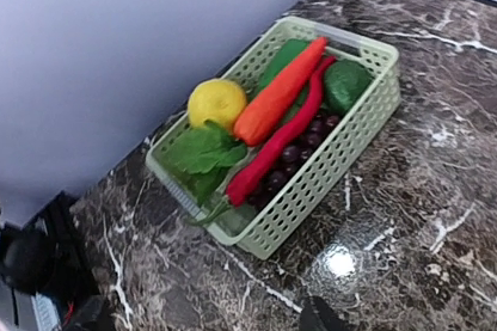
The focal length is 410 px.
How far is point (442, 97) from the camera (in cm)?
45.7
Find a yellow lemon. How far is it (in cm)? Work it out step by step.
Pixel: (218, 99)
Opposite edges: (189, 99), (244, 108)
Apparent size = √((244 - 189)² + (108 - 99)²) = 56 px
Real size ≈ 6.9 cm
Depth = focal length × real size / apparent size = 410 × 6.9 / 56 = 50.5 cm
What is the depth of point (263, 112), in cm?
47.5
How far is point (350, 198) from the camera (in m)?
0.44
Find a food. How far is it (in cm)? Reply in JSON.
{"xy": [257, 121], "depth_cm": 47.2}
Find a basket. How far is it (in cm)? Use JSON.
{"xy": [259, 233], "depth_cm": 41.2}
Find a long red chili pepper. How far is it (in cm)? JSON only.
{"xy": [244, 183], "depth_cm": 42.9}
